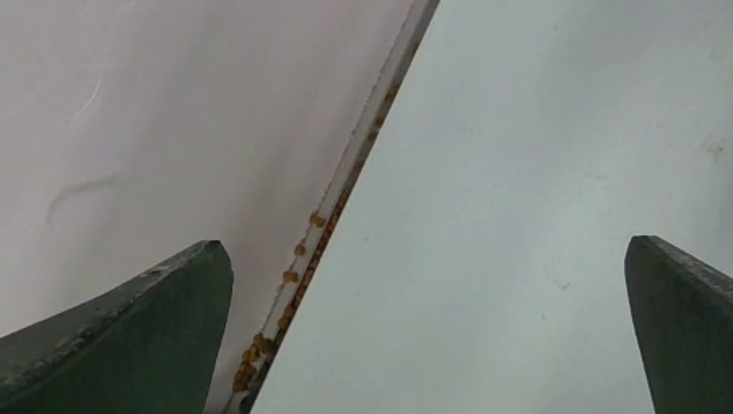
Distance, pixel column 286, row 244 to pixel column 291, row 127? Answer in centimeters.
7.9 centimeters
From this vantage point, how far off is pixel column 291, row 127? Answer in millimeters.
411 millimeters
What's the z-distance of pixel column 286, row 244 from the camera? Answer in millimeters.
447 millimeters
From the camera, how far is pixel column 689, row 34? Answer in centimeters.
31.6 centimeters
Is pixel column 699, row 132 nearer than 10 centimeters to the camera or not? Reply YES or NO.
NO
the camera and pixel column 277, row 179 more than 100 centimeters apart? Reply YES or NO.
NO
